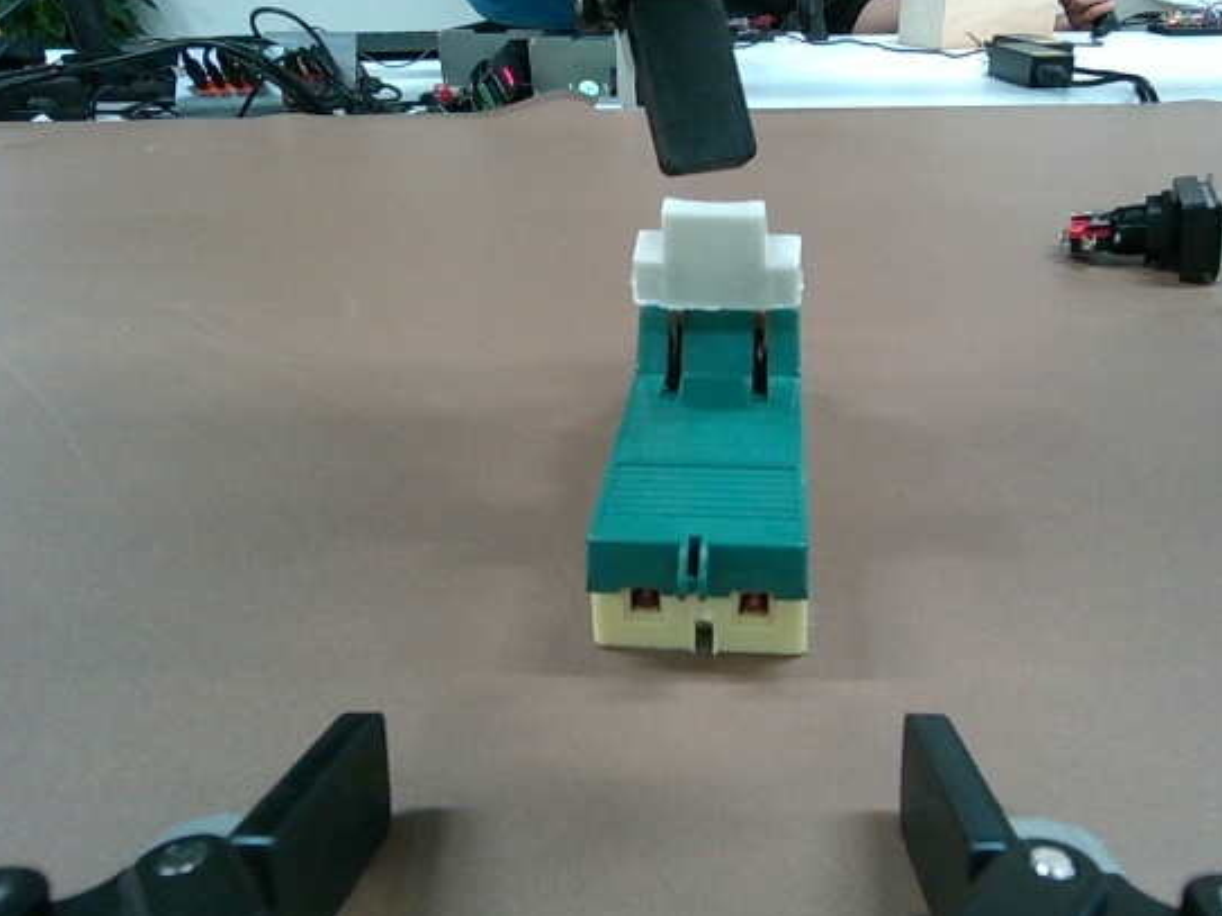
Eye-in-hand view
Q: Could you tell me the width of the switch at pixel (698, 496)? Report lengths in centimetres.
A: Edge to edge, the switch at pixel (698, 496) spans 4.3 centimetres.
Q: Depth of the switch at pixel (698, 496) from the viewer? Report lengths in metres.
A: The estimated depth of the switch at pixel (698, 496) from the camera is 0.180 metres.
